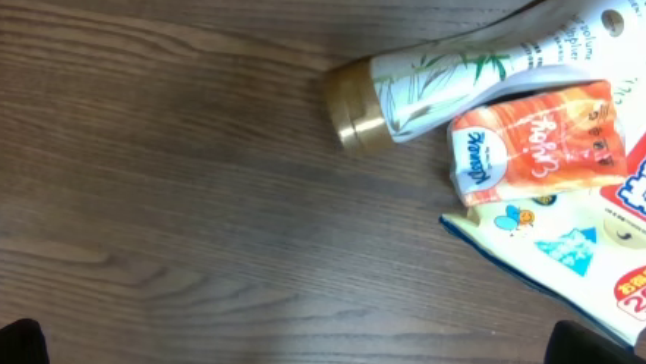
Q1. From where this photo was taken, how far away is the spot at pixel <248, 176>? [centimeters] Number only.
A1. 30.2

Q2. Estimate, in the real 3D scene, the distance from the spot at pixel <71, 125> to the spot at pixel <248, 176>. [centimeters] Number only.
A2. 12.2

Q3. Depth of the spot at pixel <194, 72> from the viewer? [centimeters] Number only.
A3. 28.3

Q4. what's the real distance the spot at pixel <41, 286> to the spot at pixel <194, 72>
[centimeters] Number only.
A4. 20.3

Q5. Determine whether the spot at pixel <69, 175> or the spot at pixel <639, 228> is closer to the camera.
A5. spot at pixel <639, 228>

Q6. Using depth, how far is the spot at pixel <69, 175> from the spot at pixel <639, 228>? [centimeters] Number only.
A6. 33.6

